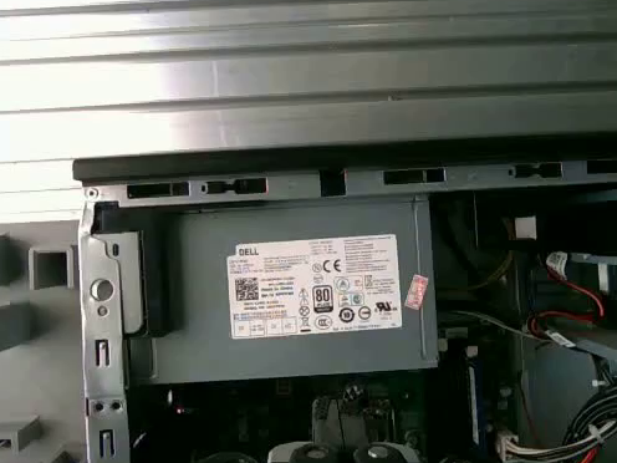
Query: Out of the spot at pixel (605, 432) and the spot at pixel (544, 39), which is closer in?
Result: the spot at pixel (605, 432)
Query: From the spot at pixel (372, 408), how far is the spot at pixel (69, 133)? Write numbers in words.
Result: twelve inches
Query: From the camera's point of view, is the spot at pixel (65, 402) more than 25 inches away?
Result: no
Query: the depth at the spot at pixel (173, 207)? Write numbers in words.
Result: eight inches
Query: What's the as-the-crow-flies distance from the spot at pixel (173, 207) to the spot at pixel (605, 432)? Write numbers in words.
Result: twelve inches
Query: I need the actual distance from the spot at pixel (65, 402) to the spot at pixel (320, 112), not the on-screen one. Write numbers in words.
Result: twelve inches
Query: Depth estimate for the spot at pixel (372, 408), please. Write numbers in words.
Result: fourteen inches
